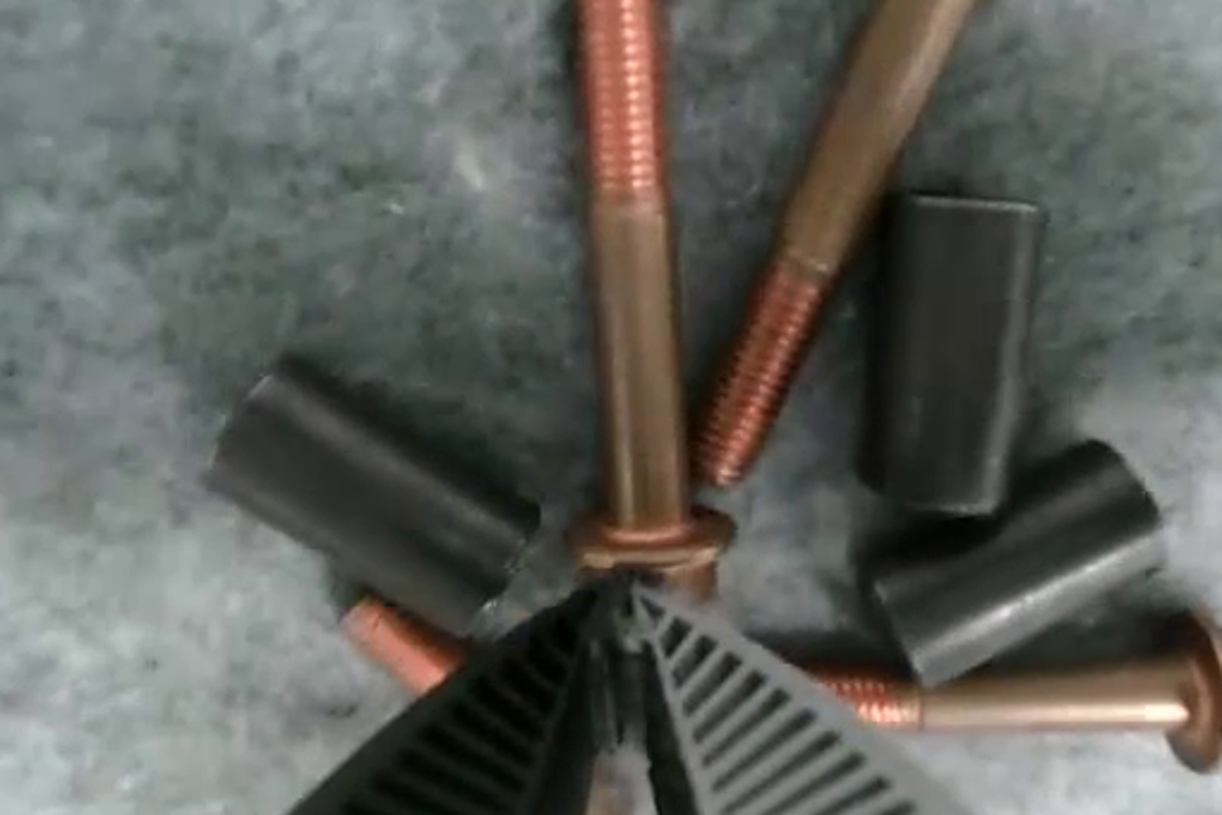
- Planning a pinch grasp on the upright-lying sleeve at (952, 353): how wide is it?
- 1.7 cm
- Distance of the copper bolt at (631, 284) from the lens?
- 12.0 cm
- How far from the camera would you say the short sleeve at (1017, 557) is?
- 13.0 cm
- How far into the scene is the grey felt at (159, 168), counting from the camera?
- 12.2 cm
